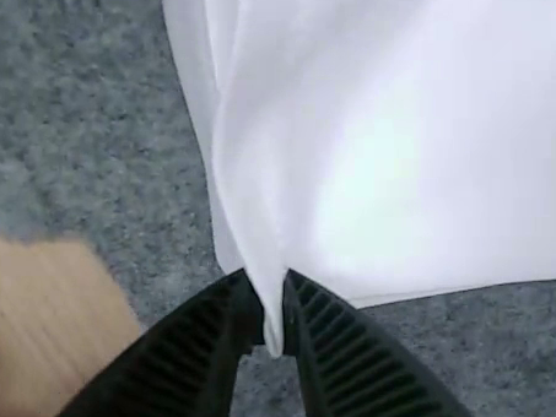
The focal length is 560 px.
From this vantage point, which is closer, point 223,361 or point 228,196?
point 223,361

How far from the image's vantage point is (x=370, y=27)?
11.7cm

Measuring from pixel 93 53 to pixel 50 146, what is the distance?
2.3 cm

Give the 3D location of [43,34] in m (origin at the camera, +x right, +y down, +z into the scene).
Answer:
(-0.047, -0.035, 0.116)

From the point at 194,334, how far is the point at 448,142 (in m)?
0.07

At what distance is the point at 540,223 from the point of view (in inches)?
5.32

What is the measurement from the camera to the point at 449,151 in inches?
5.02

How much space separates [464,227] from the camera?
13.4cm

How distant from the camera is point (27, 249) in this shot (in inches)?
5.42

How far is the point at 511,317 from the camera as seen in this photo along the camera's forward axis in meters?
0.15

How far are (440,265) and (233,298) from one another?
0.05 metres

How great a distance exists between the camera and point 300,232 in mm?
133

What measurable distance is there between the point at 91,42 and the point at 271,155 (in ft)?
0.14

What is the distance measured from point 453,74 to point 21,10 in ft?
0.30

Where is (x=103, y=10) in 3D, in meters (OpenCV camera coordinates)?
(-0.035, -0.040, 0.115)

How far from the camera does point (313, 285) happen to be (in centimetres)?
12.2

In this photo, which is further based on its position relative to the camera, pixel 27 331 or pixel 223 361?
pixel 27 331

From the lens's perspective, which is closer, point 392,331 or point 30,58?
point 30,58

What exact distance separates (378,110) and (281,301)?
4.8cm

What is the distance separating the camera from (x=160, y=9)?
0.12 metres

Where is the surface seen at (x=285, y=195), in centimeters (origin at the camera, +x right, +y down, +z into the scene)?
(0.2, -0.3, 13.0)
